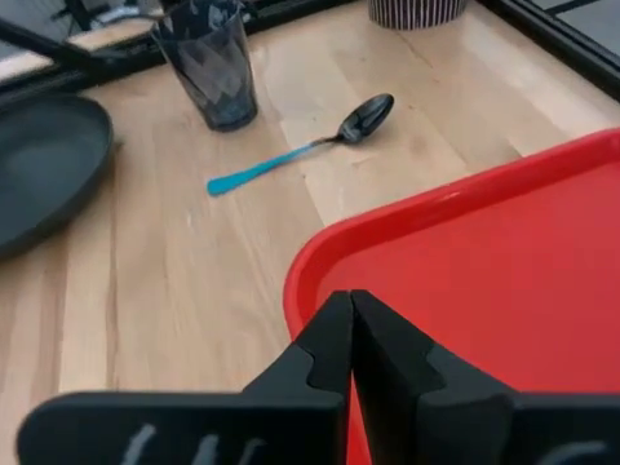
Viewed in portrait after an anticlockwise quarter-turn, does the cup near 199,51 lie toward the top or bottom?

Bottom

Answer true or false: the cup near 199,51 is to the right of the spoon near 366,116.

False

